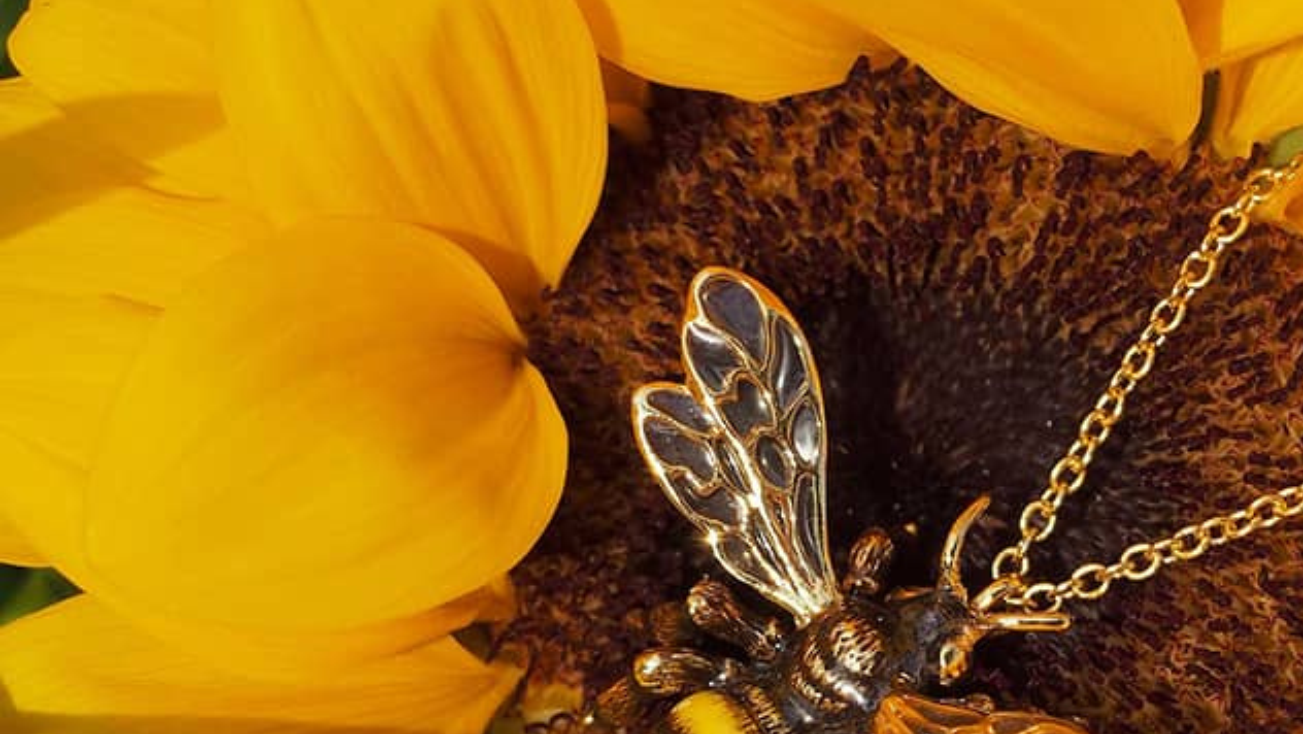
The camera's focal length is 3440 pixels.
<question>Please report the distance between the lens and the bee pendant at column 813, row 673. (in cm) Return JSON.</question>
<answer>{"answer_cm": 18.5}</answer>
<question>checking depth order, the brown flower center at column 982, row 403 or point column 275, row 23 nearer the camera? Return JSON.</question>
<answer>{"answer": "point column 275, row 23"}</answer>
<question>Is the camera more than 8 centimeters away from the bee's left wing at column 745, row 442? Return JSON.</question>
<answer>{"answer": true}</answer>
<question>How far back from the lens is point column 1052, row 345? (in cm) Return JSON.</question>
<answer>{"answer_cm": 20.2}</answer>
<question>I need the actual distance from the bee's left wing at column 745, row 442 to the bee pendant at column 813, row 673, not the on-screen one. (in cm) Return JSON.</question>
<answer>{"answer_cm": 1.3}</answer>
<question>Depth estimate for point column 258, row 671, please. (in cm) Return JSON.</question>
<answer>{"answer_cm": 18.3}</answer>
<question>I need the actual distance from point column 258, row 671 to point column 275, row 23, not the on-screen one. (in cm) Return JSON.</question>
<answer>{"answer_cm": 3.4}</answer>
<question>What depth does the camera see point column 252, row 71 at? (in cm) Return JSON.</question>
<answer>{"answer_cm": 17.4}</answer>
